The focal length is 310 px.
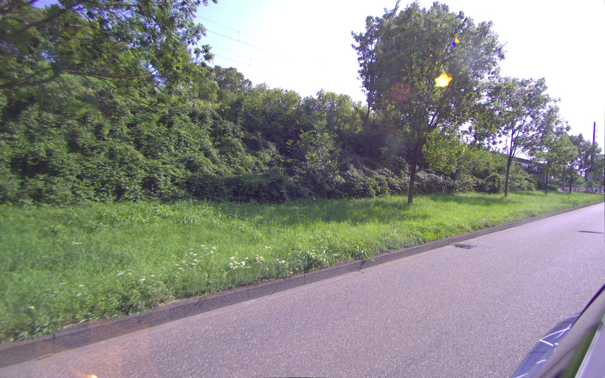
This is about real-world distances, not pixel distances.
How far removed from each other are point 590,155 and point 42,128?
5826cm

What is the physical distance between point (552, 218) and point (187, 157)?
16.3 m

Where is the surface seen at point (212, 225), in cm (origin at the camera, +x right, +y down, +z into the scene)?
(-198, 89, 721)

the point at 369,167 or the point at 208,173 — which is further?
the point at 369,167

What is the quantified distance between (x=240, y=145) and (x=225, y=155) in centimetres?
91

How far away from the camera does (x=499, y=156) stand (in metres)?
33.1

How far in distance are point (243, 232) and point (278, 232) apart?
76cm

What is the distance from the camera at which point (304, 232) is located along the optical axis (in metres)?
7.05

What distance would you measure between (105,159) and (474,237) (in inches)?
450

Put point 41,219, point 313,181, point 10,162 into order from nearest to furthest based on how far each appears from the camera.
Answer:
point 41,219, point 10,162, point 313,181

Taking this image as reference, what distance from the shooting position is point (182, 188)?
10.5 meters

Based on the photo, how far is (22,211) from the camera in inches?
279

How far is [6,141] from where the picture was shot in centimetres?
935

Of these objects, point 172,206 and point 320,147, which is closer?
point 172,206

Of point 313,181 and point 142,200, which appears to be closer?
point 142,200

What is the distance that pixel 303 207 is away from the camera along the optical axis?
37.3ft

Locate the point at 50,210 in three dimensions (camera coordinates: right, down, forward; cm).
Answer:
(-602, 58, 760)

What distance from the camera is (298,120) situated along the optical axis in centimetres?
1711

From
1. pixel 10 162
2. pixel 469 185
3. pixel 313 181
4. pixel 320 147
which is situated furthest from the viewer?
pixel 469 185

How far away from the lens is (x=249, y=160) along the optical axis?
13848 millimetres

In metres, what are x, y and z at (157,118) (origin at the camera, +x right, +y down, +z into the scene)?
(-6.64, -3.02, 14.73)

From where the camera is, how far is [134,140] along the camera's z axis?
12.0m

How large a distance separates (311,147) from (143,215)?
10343 mm
